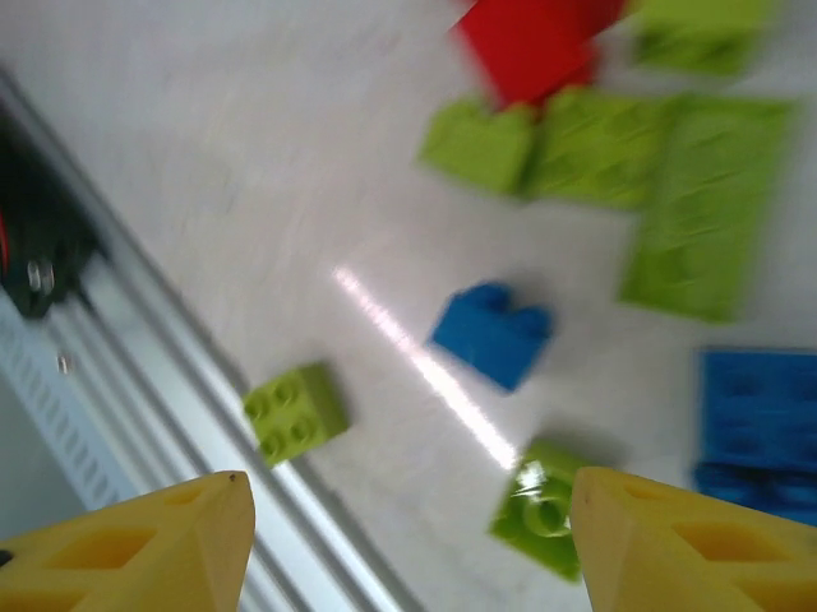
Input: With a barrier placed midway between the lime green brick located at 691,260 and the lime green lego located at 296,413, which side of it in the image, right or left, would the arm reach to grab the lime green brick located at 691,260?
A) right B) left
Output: A)
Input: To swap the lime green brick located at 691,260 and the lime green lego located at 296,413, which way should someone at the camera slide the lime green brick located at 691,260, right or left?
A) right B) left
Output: B)
